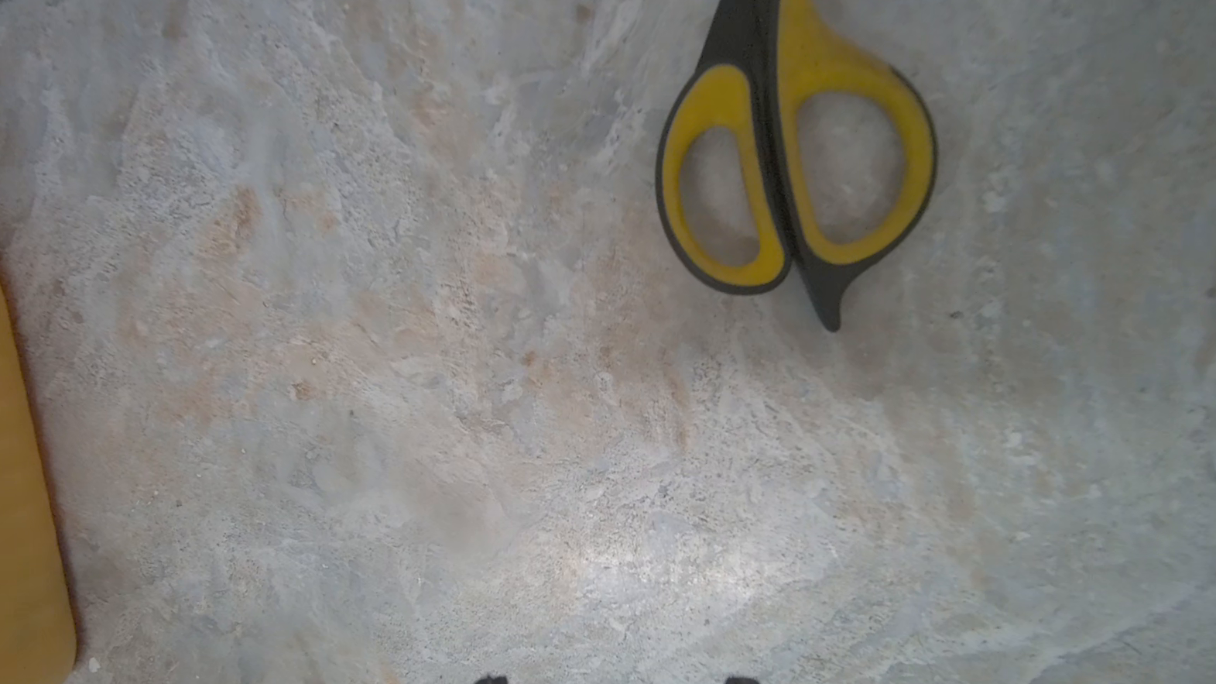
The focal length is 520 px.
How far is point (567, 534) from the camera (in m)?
0.18
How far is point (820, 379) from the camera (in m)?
0.15
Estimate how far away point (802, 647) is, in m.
0.17
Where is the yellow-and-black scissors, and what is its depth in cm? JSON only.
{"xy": [772, 57], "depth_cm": 12.8}
